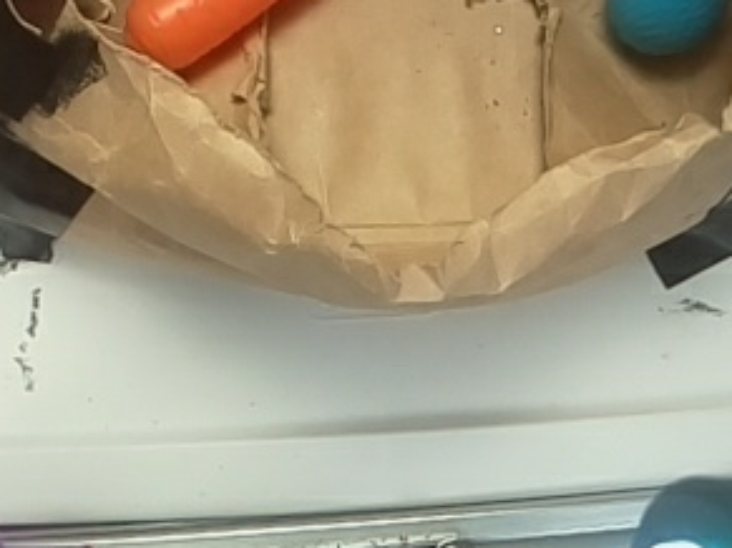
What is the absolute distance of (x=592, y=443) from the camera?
29.9 cm

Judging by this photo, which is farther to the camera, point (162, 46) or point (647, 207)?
point (162, 46)

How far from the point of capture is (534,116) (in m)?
0.306

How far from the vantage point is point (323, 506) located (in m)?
0.290

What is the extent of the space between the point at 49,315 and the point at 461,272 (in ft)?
0.589

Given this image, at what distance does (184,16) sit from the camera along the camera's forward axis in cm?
28.2

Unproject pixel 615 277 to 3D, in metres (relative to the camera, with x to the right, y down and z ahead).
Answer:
(0.090, 0.001, 0.306)

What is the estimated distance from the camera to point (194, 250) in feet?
0.693

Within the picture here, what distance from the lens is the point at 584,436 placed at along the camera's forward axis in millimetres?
299

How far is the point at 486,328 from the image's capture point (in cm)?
30.1

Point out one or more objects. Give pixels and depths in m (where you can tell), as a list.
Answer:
- white plastic lid (355,383): 0.295 m
- bag (381,242)

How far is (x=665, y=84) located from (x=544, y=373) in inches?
4.44

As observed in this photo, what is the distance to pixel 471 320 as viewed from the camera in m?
0.301

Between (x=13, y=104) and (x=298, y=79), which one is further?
(x=298, y=79)

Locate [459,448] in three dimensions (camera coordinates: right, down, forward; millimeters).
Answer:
(33, 61, 296)

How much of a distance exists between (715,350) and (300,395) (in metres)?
0.150

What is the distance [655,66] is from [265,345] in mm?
172
